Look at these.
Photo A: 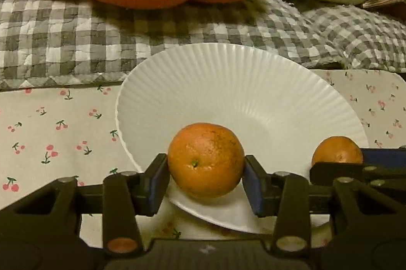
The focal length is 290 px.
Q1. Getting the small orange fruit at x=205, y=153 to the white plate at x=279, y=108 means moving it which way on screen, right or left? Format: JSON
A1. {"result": "right"}

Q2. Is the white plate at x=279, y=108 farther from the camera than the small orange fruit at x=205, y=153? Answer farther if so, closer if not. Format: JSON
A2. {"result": "farther"}

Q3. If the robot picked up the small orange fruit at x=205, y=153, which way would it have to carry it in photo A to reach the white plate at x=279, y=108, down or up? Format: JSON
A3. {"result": "up"}

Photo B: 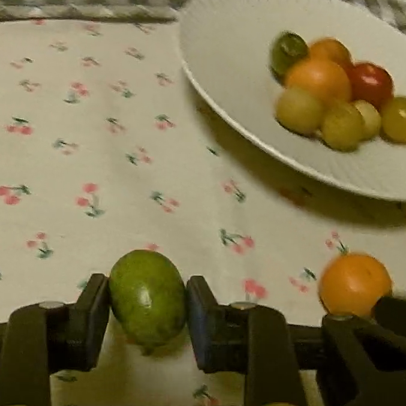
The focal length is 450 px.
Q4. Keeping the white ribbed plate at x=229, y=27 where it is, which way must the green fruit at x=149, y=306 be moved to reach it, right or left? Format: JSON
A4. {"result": "right"}

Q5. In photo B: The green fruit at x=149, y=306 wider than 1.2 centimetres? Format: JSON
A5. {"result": true}

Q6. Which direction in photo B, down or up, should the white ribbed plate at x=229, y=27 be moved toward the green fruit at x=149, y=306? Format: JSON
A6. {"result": "down"}

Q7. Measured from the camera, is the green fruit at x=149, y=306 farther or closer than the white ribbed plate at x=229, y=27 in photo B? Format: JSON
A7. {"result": "closer"}

